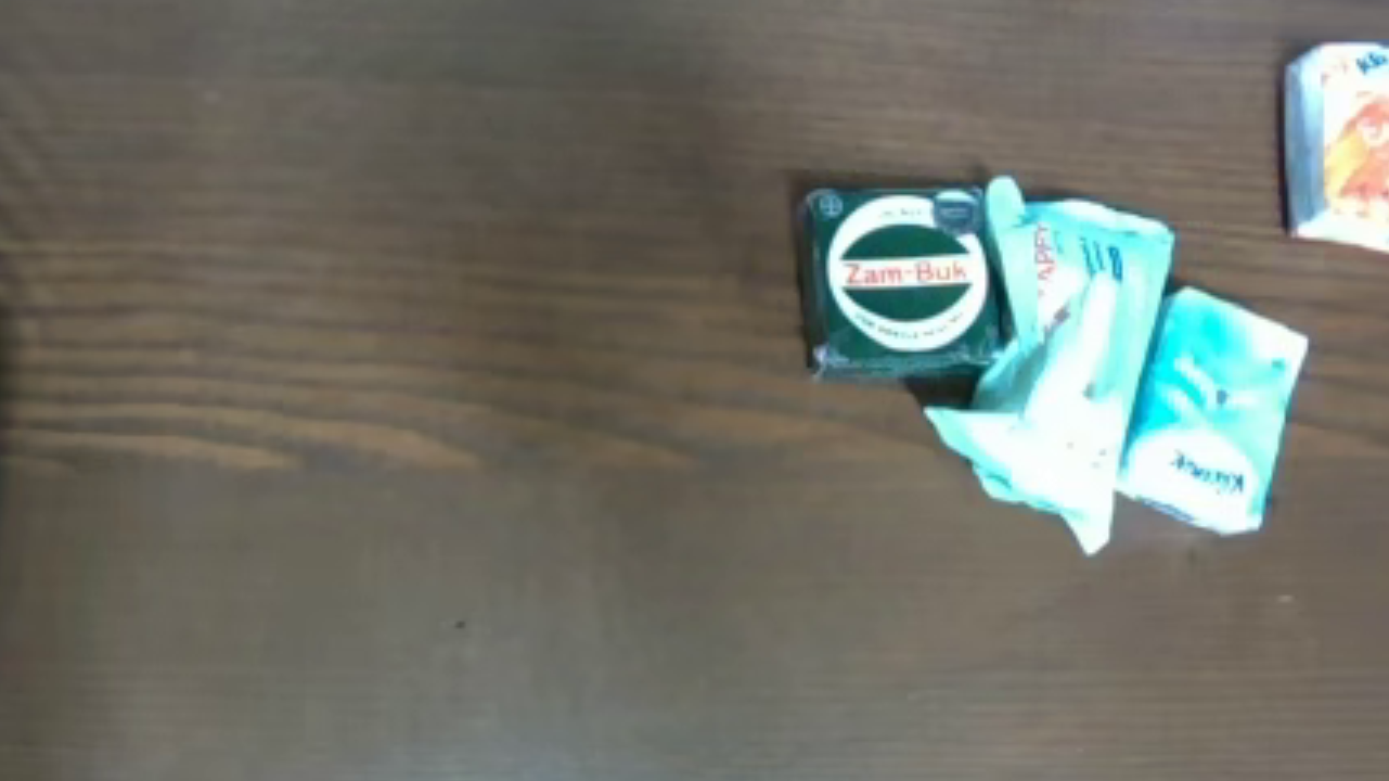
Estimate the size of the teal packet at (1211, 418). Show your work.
True span ≈ 7.8 cm
Opposite edges: (1185, 520), (1239, 309)
Span in pixels = √((1239 − 1185)² + (520 − 309)²) = 218 px
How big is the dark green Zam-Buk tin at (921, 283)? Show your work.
True span ≈ 6.4 cm
Opposite edges: (808, 283), (993, 283)
Span in pixels = 993 − 808 = 185 px
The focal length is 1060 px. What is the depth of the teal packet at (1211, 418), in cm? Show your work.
Depth = focal length × true span / span in pixels = 1060 × 7.8 / 218 = 37.9 cm
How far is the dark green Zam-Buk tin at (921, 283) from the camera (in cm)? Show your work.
Depth = focal length × true span / span in pixels = 1060 × 6.4 / 185 = 36.7 cm
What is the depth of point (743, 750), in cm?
35.7
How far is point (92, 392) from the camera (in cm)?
35.4
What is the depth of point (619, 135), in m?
0.387
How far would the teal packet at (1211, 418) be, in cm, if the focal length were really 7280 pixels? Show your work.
Depth = focal length × true span / span in pixels = 7280 × 7.8 / 218 = 260.5 cm
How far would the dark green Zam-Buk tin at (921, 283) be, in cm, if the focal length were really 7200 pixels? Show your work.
Depth = focal length × true span / span in pixels = 7200 × 6.4 / 185 = 249.1 cm
